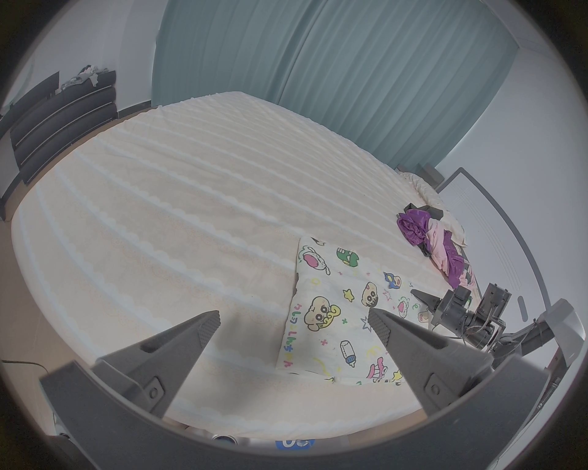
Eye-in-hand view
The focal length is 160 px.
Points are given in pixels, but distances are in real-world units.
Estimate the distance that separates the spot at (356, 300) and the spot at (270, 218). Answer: 209 millimeters.
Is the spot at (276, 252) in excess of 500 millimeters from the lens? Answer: No.
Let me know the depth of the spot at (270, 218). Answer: 302 millimeters.
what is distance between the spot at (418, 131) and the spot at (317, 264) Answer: 1799 millimeters.
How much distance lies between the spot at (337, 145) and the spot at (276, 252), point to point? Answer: 825 millimeters.
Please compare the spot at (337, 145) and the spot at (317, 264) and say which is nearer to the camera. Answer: The spot at (317, 264).
